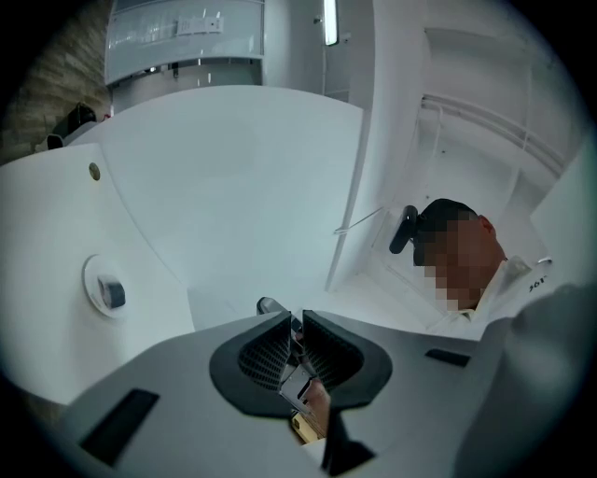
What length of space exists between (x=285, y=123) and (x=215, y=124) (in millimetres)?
332

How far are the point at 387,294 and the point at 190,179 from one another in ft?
10.559

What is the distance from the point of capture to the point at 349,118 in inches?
29.77

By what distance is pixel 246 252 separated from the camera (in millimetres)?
868

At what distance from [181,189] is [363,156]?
4.040 feet

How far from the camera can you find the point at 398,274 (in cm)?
219.1

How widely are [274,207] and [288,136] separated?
39.7 cm

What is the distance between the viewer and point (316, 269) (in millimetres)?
1650

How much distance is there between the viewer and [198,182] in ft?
1.629

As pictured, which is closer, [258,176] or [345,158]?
[258,176]

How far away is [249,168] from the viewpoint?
23.81 inches

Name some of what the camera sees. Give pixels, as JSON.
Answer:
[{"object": "plate", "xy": [93, 278]}]

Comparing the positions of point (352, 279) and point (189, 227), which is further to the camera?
point (352, 279)

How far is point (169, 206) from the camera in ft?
1.520

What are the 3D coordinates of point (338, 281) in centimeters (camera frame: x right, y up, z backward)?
(66.6, -70.5, -225.4)

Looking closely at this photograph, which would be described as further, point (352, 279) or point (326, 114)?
point (352, 279)

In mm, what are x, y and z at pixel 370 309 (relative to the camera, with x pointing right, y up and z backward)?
(1289, -1249, -2198)

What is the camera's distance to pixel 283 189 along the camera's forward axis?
2.565ft
